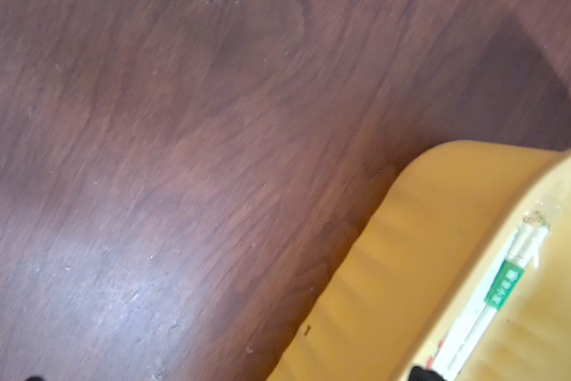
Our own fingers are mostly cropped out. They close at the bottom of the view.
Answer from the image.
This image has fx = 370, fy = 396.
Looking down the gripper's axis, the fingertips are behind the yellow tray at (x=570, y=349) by 98 mm.
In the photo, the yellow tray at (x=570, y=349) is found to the right of the gripper.
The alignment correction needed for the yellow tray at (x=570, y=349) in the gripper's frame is 210 mm right and 113 mm down.
